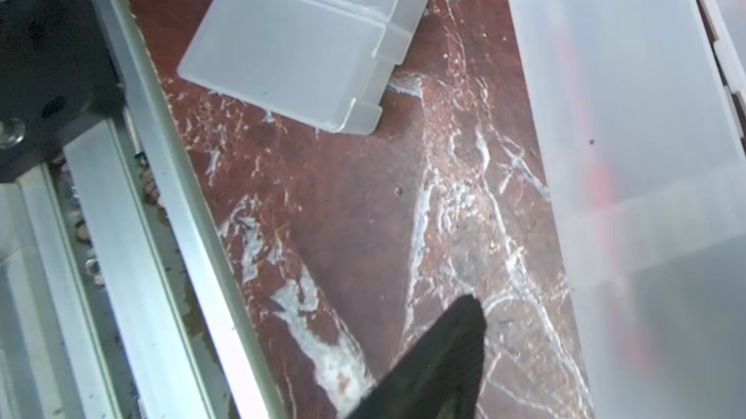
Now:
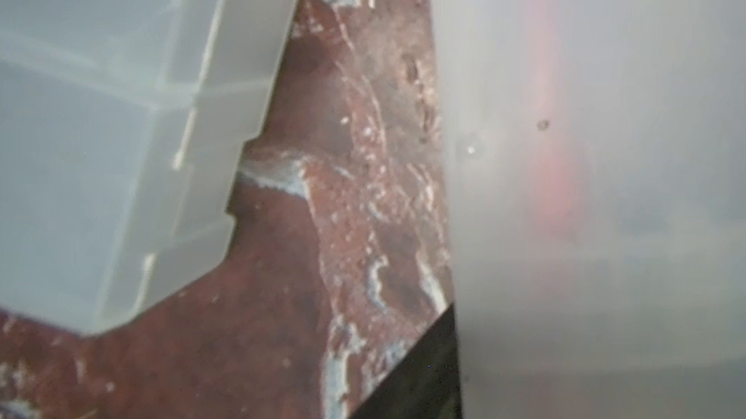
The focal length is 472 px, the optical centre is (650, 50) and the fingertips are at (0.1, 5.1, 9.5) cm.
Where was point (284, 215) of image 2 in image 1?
[408, 107]
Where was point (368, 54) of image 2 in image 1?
[460, 22]
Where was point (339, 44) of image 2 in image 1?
[446, 18]
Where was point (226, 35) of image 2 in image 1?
[401, 1]
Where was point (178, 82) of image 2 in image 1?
[382, 13]
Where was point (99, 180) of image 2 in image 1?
[342, 57]
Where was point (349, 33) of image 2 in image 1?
[452, 12]
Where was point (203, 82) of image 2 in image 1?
[390, 19]
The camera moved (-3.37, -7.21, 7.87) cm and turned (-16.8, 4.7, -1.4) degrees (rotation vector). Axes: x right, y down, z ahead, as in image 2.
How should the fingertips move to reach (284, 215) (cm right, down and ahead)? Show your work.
Match in image 1: (408, 107)
Lens distortion: small
Without the rotation = (408, 107) rotated by (16.8, -4.7, 1.4) degrees = (354, -40)
Parallax in y = -40 - 215 = -255 px
Pixels from centre = -40 - 50 = -90 px
Depth = (focal length * move down - pixels from centre * move ahead) / parallax = (472 * (-7.21) - (-90) * 7.87) / (-255) = (-3403.12 - (-708.3)) / (-255) = -2694.82 / (-255) = 10.6 cm
Right of the camera ~ -8.3 cm
Down from the camera ~ 3.4 cm
From the fingertips = (right, down, depth) - fingertips = (-8.3, 3.4, 10.6) - (0.1, 5.1, 9.5) = (-8.4, -1.7, 1.1) cm
Would the fingertips close on that exact spot? no
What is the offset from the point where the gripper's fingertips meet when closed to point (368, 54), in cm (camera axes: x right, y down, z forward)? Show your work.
Match in image 1: (460, 22)
Lens distortion: small
Without the rotation = (460, 22) rotated by (16.8, -4.7, 1.4) degrees = (401, -134)
Parallax in y = -134 - 54 = -188 px
Pixels from centre = -134 - 50 = -184 px
Depth = (focal length * move down - pixels from centre * move ahead) / parallax = (472 * (-7.21) - (-184) * 7.87) / (-188) = (-3403.12 - (-1448.08)) / (-188) = -1955.04 / (-188) = 10.4 cm
Right of the camera = (x - centre x) * depth / focal length = (368 - 650) * 10.4 / 472 = -6.2 cm
Down from the camera = (y - centre y) * depth / focal length = (54 - 50) * 10.4 / 472 = 0.1 cm
From the fingertips = (right, down, depth) - fingertips = (-6.2, 0.1, 10.4) - (0.1, 5.1, 9.5) = (-6.3, -5.0, 0.9) cm
Would the fingertips close on that exact spot? no
